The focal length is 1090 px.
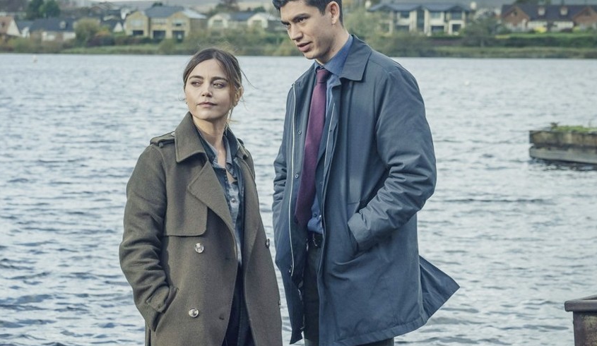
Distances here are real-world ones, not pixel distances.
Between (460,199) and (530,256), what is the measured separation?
6714mm

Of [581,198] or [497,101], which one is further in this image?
[497,101]

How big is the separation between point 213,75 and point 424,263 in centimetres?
124

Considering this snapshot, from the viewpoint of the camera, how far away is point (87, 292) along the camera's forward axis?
12.2 metres

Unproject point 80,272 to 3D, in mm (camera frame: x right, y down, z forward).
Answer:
(-2679, 1218, 13382)

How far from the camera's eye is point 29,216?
60.0ft

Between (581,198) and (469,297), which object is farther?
(581,198)

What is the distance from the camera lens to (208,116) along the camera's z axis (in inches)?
170

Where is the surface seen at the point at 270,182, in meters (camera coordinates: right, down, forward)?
(-0.59, 0.21, 23.56)

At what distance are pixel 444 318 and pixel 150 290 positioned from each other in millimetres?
7291

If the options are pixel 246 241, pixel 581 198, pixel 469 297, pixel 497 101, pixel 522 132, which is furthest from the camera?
pixel 497 101

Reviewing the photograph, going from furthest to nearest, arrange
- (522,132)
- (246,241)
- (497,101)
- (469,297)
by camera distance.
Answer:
(497,101) → (522,132) → (469,297) → (246,241)

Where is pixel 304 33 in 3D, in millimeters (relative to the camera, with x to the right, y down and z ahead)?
(23, -570, 4460)

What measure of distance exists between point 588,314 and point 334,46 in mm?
1592

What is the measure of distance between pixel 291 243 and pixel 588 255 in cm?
1095

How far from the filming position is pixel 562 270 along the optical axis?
44.4ft

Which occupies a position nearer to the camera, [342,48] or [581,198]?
[342,48]

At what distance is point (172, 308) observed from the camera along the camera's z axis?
4.15 m

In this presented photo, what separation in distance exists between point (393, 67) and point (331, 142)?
0.40 meters

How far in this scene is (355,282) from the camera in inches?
174

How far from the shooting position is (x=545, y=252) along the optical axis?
1490 cm

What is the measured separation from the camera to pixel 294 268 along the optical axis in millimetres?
4509

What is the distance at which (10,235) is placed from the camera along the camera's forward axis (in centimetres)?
1623
